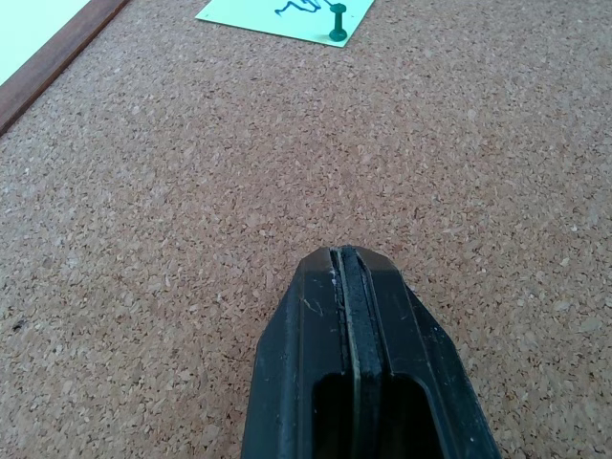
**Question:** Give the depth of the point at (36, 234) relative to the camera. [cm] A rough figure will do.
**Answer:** 12 centimeters

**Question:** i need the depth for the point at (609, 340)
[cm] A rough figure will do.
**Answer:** 9 centimeters

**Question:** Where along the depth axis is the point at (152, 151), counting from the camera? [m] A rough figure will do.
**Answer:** 0.13 meters

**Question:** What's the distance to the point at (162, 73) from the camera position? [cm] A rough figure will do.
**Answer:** 16 centimeters

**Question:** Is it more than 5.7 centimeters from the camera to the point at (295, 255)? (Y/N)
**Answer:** Y

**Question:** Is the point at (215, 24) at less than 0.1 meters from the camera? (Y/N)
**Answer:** N

